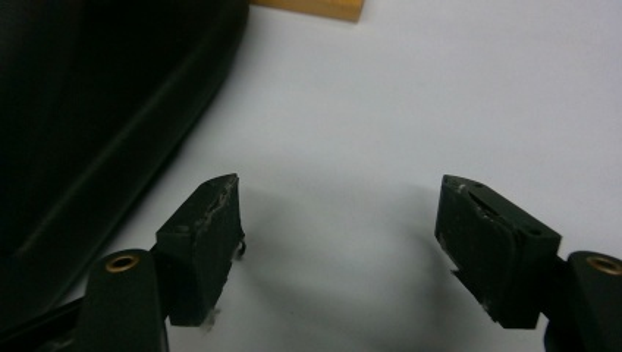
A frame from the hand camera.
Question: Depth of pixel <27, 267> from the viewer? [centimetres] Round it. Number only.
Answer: 8

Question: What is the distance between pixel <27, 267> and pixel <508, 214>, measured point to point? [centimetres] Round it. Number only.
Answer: 12

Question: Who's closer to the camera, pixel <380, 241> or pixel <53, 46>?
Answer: pixel <53, 46>

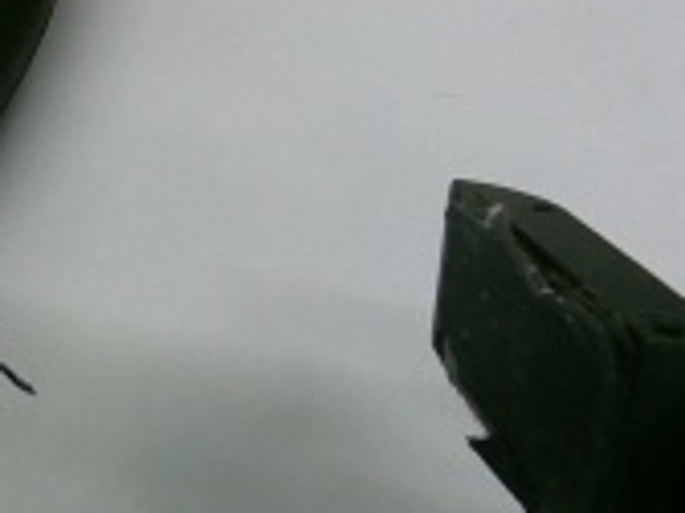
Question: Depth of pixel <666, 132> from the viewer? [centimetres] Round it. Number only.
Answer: 19

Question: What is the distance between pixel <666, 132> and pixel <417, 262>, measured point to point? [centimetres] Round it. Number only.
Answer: 6

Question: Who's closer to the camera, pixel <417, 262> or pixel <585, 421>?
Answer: pixel <585, 421>

